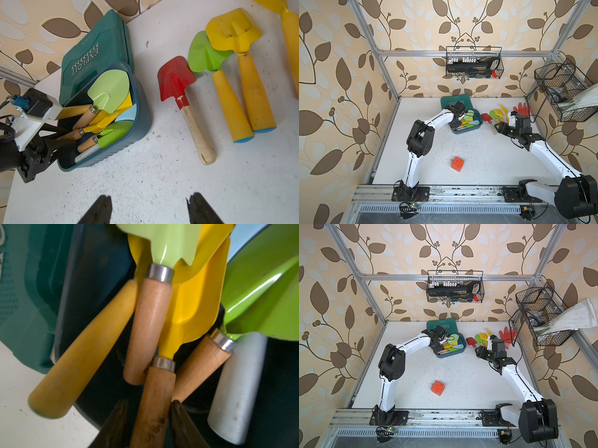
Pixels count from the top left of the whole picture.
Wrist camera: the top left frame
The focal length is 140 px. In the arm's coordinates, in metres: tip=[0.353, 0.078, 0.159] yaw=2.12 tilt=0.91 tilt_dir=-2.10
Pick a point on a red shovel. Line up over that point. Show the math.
Red shovel: pixel (176, 78)
Spot straight below the gripper: (198, 186)
Gap right in the image ~ -0.015 m
Gap up in the image ~ 0.169 m
Image right, in the arm's axes = (cos(yaw), sin(yaw)) = (cos(2.12), sin(2.12)) = (-0.522, 0.853)
Image up, in the arm's axes = (-sin(yaw), cos(yaw)) = (-0.853, -0.522)
Move = gap right * image right + gap up * image up = -0.015 * (-0.522, 0.853) + 0.169 * (-0.853, -0.522) = (-0.136, -0.101) m
Goal = tip + move = (0.353, 0.078) + (-0.136, -0.101) = (0.217, -0.023) m
Length of the move = sqrt((-0.136)**2 + (-0.101)**2) = 0.169 m
Lined up before the move (within 0.02 m)? 0.169 >= 0.02, so no
